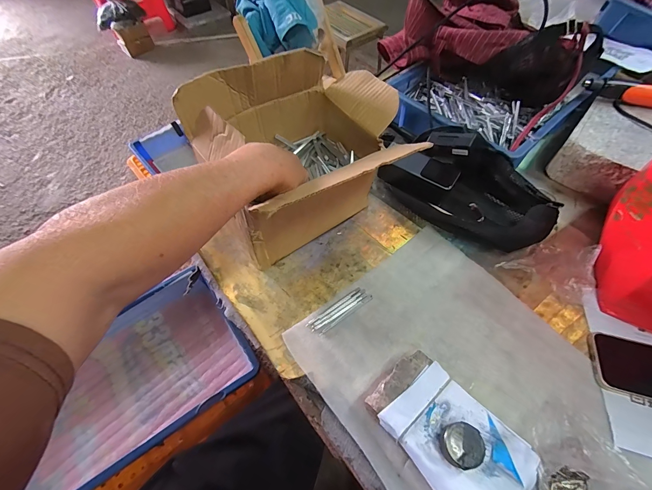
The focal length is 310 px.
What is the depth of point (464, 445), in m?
0.303
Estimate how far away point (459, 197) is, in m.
0.483
